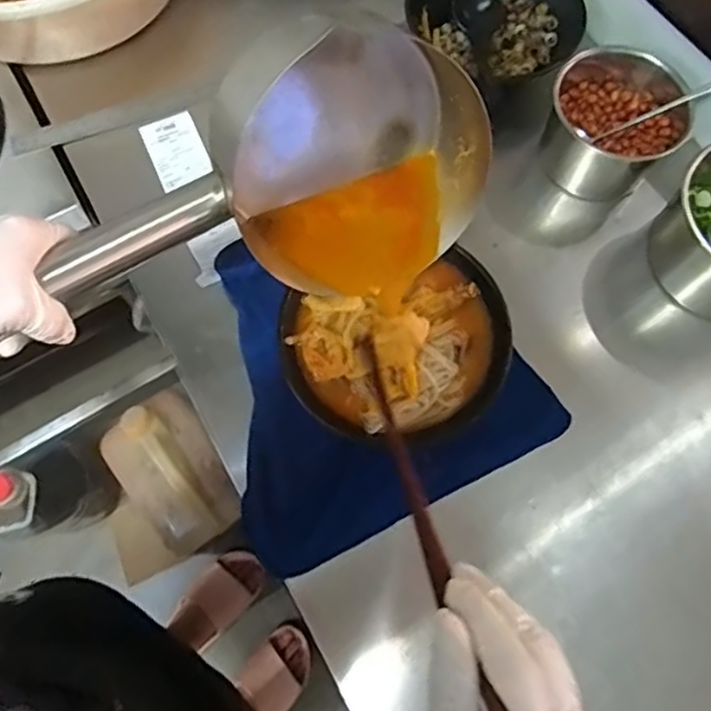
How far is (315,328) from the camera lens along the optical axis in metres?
0.569

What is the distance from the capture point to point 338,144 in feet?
1.705

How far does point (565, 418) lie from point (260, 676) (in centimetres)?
88.5

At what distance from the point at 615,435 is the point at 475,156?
734 mm

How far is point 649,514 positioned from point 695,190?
501 millimetres

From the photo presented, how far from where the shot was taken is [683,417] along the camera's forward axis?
1.025 metres

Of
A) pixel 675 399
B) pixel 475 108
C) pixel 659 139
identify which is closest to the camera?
pixel 475 108

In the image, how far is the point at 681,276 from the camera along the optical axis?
651 millimetres

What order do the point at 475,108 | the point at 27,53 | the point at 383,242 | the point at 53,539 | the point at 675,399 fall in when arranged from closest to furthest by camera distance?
1. the point at 475,108
2. the point at 383,242
3. the point at 27,53
4. the point at 675,399
5. the point at 53,539

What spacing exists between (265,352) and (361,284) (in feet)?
0.411

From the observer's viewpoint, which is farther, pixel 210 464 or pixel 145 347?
pixel 145 347

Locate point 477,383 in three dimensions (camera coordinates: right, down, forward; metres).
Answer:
(0.105, 0.021, 0.560)

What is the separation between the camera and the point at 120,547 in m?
1.337

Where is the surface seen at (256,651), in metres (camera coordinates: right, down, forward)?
(-0.174, 0.521, 1.278)

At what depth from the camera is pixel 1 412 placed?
55.60 inches

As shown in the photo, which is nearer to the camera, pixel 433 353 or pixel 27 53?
pixel 433 353

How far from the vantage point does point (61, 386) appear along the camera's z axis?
56.66 inches

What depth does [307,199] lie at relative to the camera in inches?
21.11

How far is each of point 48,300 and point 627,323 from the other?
0.613 meters

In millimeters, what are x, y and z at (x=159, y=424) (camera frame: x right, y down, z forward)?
(-311, 104, 1079)

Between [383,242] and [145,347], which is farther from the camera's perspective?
[145,347]

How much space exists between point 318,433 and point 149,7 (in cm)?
52.4

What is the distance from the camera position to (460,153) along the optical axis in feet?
1.666
